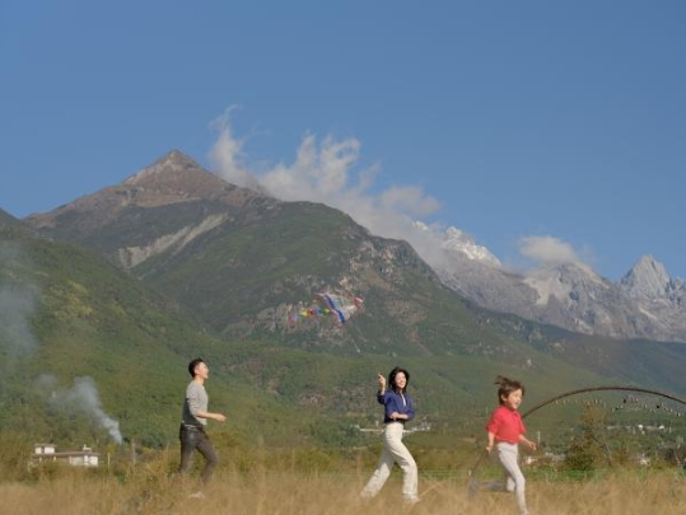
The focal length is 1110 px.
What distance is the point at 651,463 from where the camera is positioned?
34.7 meters

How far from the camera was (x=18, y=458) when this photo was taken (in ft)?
67.0

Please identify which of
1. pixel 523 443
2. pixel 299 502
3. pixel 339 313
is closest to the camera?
pixel 299 502

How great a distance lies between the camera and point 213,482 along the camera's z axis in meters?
12.4

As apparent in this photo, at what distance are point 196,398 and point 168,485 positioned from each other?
318 cm

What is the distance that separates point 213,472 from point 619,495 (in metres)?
5.09

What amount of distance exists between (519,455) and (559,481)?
6.94 feet

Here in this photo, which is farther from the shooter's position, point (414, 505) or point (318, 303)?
point (318, 303)

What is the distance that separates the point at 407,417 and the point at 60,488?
443 centimetres

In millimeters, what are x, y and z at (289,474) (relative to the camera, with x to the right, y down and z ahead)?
(-615, 2506, 12765)

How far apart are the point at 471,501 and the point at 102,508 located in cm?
372

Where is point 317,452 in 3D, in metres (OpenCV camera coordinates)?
(-1.20, 9.18, 52.27)

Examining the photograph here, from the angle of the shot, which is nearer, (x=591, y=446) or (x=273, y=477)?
(x=273, y=477)

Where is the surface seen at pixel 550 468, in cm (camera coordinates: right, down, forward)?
(517, 526, 2770)

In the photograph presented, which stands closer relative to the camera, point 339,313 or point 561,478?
point 561,478

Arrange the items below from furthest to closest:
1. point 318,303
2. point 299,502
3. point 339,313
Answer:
point 318,303 → point 339,313 → point 299,502

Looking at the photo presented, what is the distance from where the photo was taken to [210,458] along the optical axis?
1436cm

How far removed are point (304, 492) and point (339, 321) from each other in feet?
86.1

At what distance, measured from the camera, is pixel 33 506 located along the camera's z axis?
440 inches

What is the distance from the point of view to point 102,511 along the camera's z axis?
35.8 ft

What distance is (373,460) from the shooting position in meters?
49.8

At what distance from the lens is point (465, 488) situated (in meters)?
12.6

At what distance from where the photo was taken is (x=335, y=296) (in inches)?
1777
